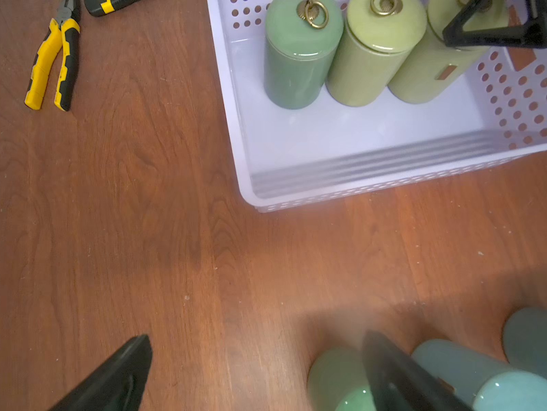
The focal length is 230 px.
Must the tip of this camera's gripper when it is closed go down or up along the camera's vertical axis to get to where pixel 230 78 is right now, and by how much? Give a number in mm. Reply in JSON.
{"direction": "up", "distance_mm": 169}

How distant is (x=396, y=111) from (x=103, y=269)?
41.6 cm

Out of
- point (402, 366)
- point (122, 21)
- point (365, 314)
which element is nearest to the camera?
point (402, 366)

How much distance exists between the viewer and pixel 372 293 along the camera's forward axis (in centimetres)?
27.4

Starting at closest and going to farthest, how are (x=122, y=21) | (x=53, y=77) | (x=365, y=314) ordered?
(x=365, y=314) → (x=53, y=77) → (x=122, y=21)

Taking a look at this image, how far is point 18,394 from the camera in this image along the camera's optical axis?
22.8cm

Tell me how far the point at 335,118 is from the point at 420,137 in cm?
11.2

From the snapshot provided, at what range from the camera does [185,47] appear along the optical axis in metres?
0.323

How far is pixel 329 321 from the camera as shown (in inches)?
10.42

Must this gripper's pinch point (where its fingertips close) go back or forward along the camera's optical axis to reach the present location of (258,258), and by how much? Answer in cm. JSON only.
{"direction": "forward", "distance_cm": 17.9}

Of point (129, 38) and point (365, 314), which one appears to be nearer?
point (365, 314)

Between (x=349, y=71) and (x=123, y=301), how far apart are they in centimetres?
36.0

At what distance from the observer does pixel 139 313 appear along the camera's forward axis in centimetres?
25.2

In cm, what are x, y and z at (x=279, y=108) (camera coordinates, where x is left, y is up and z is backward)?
(-0.7, 12.1, -31.2)

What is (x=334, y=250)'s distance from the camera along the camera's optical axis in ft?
0.921

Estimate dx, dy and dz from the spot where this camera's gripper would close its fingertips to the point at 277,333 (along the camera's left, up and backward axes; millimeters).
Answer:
(-10, -83, -165)

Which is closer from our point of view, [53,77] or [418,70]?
[418,70]

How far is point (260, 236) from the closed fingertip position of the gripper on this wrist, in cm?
18.5

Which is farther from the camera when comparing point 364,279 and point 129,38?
point 129,38

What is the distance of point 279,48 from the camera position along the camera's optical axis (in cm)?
23.4

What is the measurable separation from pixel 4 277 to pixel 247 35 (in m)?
0.420

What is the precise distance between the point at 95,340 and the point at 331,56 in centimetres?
39.0

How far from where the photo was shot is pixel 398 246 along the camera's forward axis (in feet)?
0.939

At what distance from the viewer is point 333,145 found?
0.306 m

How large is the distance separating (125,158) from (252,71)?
201 millimetres

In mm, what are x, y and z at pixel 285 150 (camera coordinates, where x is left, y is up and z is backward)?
(-14, 66, -301)

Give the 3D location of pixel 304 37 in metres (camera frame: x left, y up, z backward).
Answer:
(-0.029, 0.152, -0.230)
